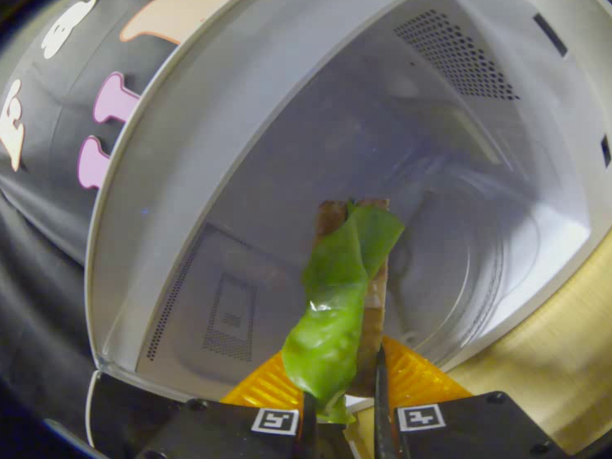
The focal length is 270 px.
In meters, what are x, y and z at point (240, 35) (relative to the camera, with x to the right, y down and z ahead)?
(-0.017, -0.050, 0.044)

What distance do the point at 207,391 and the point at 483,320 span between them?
213 mm

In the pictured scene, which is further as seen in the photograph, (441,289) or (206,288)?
(206,288)

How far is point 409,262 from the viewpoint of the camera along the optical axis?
23.7cm

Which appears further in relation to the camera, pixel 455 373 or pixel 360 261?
pixel 455 373

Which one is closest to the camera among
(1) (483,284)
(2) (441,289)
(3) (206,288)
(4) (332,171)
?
(1) (483,284)

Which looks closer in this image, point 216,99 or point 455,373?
point 216,99

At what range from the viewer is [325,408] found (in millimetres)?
81

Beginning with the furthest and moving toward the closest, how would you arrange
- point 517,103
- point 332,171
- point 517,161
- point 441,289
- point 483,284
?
point 332,171
point 441,289
point 483,284
point 517,161
point 517,103

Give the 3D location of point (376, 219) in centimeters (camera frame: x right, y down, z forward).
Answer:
(3.1, -0.5, 11.3)

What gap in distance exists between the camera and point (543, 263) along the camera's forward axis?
12.3 cm

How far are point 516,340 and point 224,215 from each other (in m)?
0.399

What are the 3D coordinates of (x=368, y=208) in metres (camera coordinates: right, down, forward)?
(0.028, -0.011, 0.117)

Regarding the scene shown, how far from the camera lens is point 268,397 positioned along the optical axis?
0.078 metres

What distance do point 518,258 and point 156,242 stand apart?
0.210 m

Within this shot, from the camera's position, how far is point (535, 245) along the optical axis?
13.4cm

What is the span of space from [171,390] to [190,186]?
17.6 centimetres

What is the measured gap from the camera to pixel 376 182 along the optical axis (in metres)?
0.358

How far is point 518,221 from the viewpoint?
0.155 metres

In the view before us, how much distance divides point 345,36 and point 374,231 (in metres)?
0.087

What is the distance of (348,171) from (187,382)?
33.4 cm

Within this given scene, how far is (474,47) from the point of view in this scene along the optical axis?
0.068 meters

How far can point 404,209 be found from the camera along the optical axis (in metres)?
0.287
